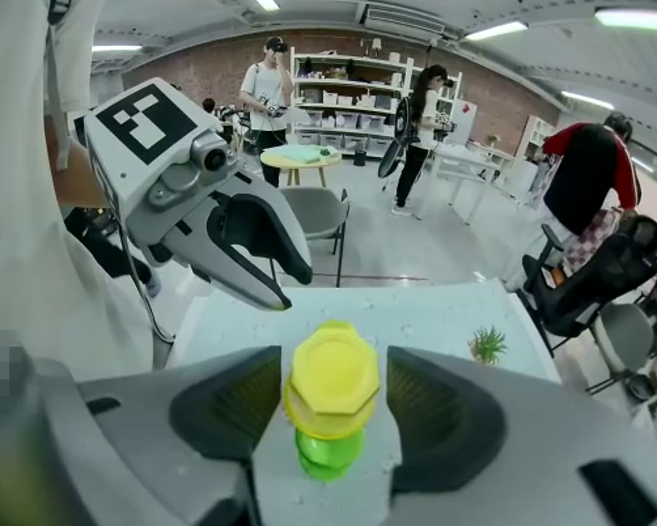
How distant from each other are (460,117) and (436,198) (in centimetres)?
205.0

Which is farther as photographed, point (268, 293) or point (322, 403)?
point (268, 293)

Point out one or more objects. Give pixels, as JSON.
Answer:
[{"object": "green cup", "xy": [326, 453]}]

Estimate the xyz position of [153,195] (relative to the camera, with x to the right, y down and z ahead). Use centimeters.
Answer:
(-11.6, -4.2, 10.1)

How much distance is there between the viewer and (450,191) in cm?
281.4

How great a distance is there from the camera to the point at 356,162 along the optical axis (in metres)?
3.364

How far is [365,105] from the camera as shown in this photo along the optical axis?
287.5 centimetres

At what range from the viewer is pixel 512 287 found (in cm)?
135.8

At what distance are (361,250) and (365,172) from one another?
6.757ft

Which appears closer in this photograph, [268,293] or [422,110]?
[268,293]

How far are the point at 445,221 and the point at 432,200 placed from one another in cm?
54.0

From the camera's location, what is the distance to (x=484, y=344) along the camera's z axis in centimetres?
26.6

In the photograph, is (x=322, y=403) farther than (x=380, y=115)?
No

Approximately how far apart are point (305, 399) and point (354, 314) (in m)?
0.288

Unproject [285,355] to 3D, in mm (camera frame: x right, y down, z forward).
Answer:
(-73, 158, 319)

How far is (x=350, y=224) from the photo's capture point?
1.990 m

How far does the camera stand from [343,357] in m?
0.111

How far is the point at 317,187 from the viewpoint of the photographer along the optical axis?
0.751 m
